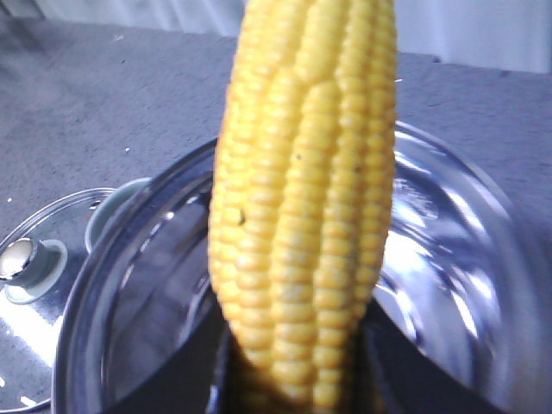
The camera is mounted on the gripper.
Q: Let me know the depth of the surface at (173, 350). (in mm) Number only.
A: 260
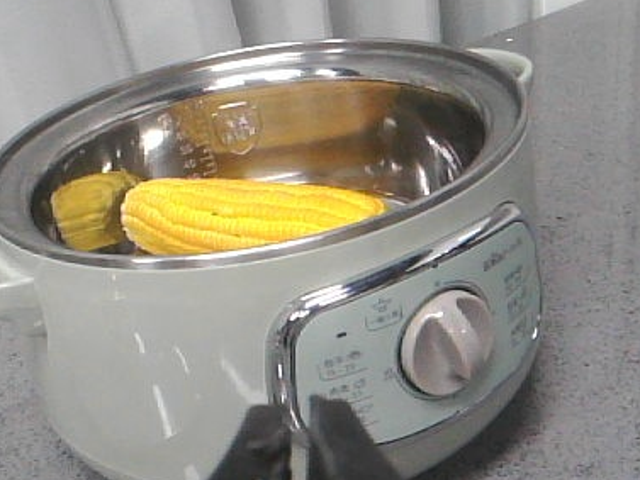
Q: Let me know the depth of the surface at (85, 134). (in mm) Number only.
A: 432
